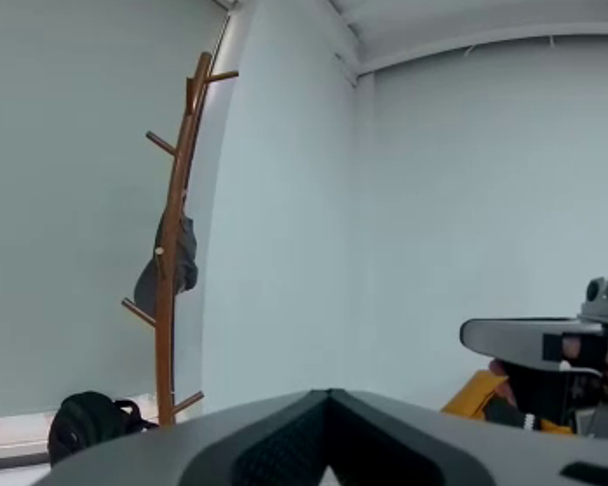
Can you tell how far the spot at [178, 168] is from the camera? Answer in mm.
559 millimetres

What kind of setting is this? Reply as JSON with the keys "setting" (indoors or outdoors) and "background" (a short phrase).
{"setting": "indoors", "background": "plain, pale walls"}

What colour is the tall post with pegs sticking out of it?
The tall post with pegs is brown.

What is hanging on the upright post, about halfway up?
Something dark grey that looks like fabric.

